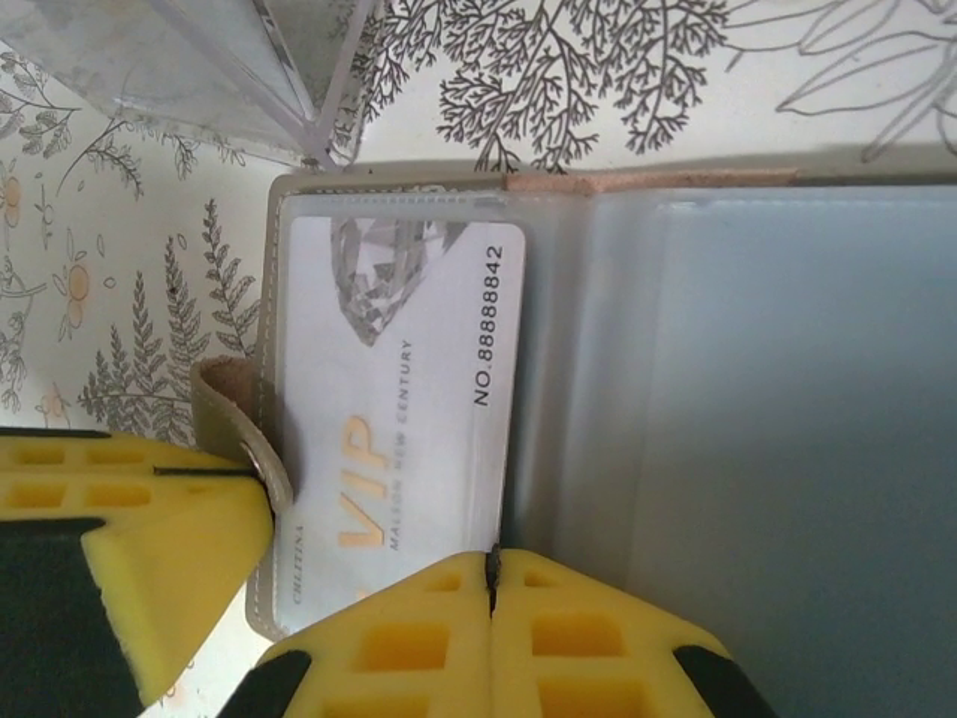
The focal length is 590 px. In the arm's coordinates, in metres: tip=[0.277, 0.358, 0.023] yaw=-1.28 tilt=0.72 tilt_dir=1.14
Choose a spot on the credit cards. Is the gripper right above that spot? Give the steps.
Credit cards: pixel (404, 404)
Where the gripper would land: (511, 568)
Error right in the image ≈ -0.017 m
Error up in the image ≈ 0.028 m
Image right, in the arm's axes = (cos(yaw), sin(yaw)) = (cos(-1.28), sin(-1.28)) = (0.287, -0.958)
Image up, in the arm's axes = (-sin(yaw), cos(yaw)) = (0.958, 0.287)
Move = error right × image right + error up × image up = -0.017 × (0.287, -0.958) + 0.028 × (0.958, 0.287) = (0.022, 0.024) m
Target = tip + move = (0.277, 0.358) + (0.022, 0.024) = (0.299, 0.382) m
Distance to move = √(0.022² + 0.024²) = 0.033 m
Lined up (within 0.02 m)? 0.033 ≥ 0.02, so no
